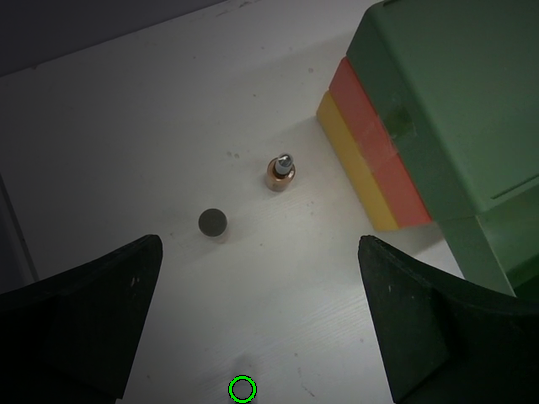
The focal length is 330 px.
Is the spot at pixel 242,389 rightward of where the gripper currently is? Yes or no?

no

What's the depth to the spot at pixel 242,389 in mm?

The estimated depth of the spot at pixel 242,389 from the camera is 388 millimeters.

